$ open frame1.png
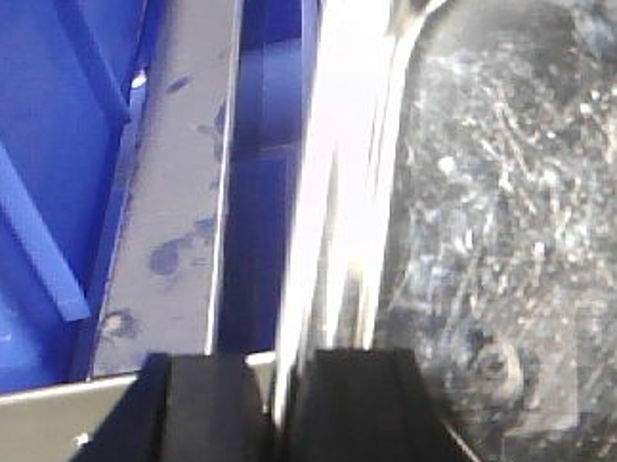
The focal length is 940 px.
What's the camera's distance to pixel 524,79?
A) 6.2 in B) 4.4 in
A
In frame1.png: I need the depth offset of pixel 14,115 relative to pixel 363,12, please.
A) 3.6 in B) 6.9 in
A
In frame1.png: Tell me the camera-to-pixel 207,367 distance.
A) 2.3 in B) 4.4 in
B
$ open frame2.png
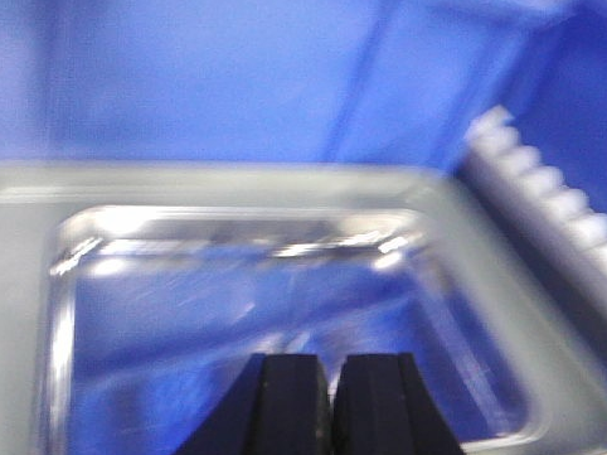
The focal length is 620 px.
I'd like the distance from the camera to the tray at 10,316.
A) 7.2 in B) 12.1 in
B
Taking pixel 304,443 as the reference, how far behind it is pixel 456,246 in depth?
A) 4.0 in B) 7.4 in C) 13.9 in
C
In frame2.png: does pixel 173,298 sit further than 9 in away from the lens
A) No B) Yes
B
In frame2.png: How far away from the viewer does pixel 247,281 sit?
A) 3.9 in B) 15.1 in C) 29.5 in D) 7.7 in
B
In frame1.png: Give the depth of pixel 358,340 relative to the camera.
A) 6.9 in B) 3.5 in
A
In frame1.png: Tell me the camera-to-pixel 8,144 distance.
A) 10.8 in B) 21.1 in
A
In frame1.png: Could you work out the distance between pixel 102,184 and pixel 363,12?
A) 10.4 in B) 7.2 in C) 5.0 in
B
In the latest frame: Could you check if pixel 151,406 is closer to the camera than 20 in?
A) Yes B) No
A
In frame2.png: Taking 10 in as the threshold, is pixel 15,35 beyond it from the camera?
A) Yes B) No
A
